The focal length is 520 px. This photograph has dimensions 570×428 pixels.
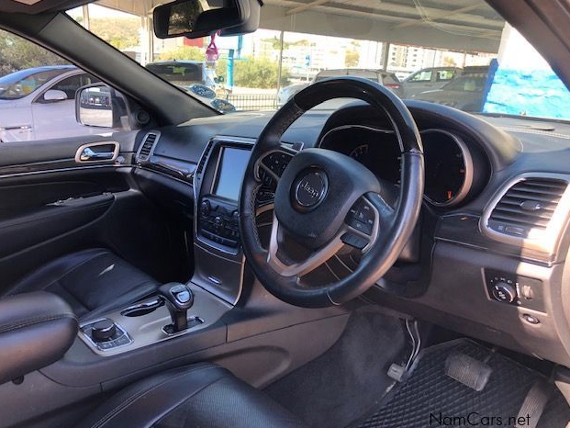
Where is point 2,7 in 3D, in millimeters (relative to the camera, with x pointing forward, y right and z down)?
(2211, -1195, -871)

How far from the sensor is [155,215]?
3072 mm

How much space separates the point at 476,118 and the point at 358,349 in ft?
3.80

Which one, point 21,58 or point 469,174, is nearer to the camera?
point 469,174

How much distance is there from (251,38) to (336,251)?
1751mm

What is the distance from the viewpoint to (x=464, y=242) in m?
1.50

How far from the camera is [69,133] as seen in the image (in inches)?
118

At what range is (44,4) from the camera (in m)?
2.17

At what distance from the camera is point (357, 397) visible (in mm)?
2133

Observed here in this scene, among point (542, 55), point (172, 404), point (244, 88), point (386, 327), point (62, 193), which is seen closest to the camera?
point (542, 55)

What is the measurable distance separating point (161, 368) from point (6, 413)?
461 mm

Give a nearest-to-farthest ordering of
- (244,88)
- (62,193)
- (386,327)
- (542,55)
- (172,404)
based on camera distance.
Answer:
1. (542,55)
2. (172,404)
3. (386,327)
4. (62,193)
5. (244,88)

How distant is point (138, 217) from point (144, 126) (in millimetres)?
541

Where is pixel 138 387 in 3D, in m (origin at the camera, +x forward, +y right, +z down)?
(1.57, -0.44, 0.52)

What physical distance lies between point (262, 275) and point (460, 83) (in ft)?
5.67

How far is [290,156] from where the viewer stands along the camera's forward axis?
62.4 inches

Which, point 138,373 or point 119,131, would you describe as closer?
point 138,373

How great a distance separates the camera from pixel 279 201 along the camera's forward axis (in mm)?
1469

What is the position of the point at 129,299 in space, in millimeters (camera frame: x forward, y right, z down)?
(2147, -636, 351)

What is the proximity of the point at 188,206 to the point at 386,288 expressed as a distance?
1.27 metres

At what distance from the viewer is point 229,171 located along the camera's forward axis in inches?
89.4

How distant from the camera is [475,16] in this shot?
2.63m
